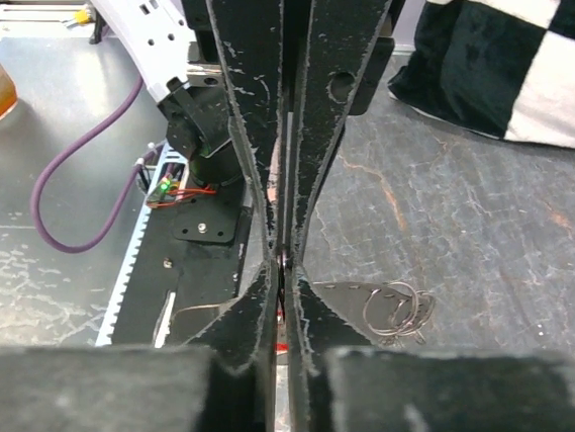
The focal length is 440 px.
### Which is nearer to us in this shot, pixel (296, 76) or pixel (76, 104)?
pixel (296, 76)

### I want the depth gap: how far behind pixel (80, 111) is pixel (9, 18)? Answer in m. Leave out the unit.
0.13

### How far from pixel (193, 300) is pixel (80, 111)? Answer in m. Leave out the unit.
0.34

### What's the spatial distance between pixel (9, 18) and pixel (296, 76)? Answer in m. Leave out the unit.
0.82

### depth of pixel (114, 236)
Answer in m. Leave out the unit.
0.49

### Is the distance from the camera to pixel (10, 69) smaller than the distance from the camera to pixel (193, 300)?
No.

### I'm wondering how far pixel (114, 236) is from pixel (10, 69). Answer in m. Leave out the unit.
0.38

